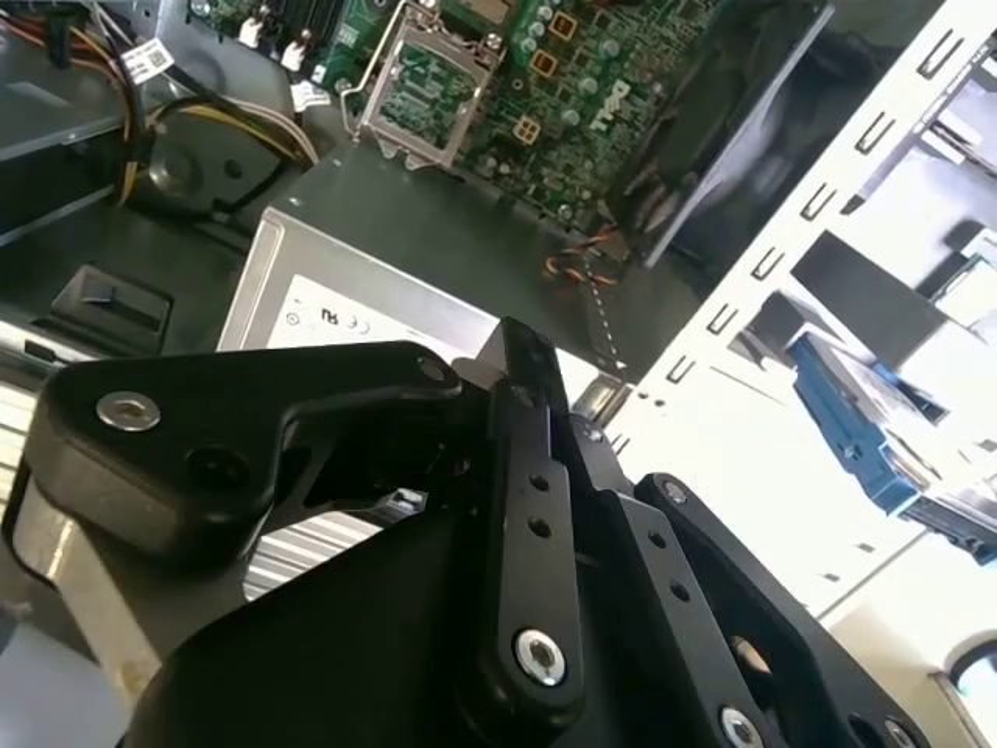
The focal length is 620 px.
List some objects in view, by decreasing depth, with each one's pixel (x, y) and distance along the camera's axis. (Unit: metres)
- green motherboard: [577, 86]; 0.309 m
- orange black cable: [556, 264]; 0.297 m
- silver metal power supply: [365, 246]; 0.211 m

